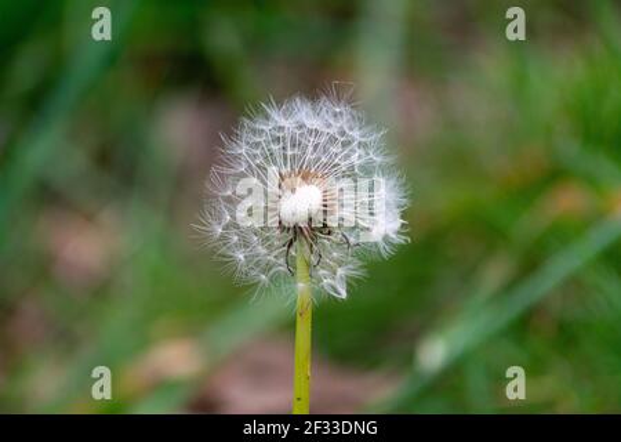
Q: What width must the gripper clear to close on the green stem?
A: 0.3 cm
Q: Say the depth of the green stem.
A: 38.6 cm
